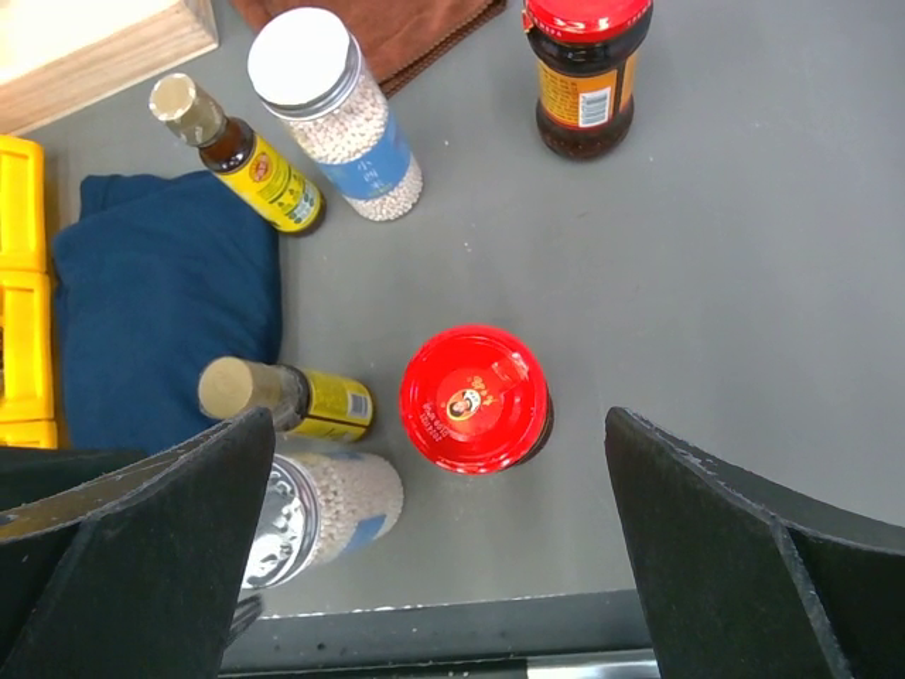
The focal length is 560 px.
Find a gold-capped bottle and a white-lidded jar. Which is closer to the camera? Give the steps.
Gold-capped bottle: at (234, 152), depth ≈ 32.4 cm
White-lidded jar: at (331, 502), depth ≈ 25.9 cm
Compare the depths: 25.9 < 32.4
Closer: white-lidded jar
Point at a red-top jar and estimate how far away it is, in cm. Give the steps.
Position in the image: (475, 406)
Edge pixels: (450, 330), (497, 471)
Span in the image = sqrt((497 - 450)^2 + (471 - 330)^2) = 149 px
Physical span ≈ 6.5 cm
Depth = focal length * physical span / span in the image = 560 * 6.5 / 149 = 24.4 cm
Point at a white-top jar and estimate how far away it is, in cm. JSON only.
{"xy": [308, 74], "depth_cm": 27.8}
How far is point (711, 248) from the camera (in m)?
0.36
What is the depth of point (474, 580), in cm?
35.7
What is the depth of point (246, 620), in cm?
22.7
